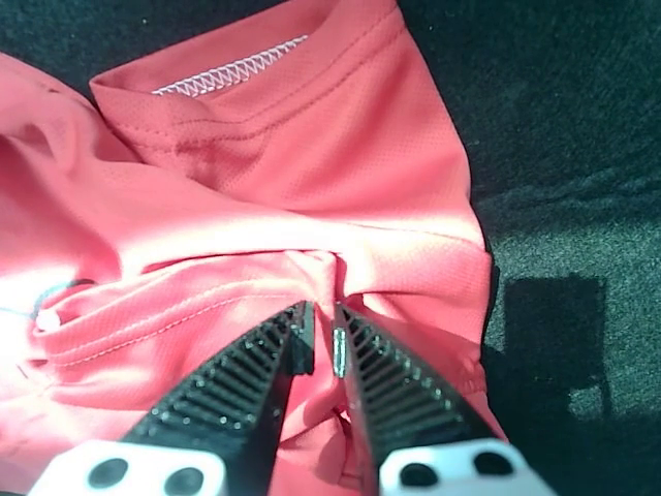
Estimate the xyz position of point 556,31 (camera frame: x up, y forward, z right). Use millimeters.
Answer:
(69, 155, 76)

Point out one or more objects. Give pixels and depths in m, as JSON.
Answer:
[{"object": "red shirt", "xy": [289, 176], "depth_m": 0.151}]

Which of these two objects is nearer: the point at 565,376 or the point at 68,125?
the point at 68,125

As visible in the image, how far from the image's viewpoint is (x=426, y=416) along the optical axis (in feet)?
0.292

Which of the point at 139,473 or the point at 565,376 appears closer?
the point at 139,473

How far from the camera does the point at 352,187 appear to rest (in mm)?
151

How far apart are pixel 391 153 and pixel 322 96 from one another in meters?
0.028

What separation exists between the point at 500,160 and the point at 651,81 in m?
0.054

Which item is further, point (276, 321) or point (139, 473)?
point (276, 321)

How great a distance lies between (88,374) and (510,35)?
18.0cm

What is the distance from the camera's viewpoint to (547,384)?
0.193 m

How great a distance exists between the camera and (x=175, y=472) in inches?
2.88

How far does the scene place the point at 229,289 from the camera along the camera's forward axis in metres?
0.154

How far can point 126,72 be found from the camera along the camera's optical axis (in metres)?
0.158

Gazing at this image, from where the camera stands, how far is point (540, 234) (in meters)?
0.174

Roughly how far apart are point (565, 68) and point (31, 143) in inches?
6.97

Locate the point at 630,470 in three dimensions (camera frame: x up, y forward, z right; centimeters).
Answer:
(-9.9, 20.2, 13.2)

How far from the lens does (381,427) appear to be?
0.285ft
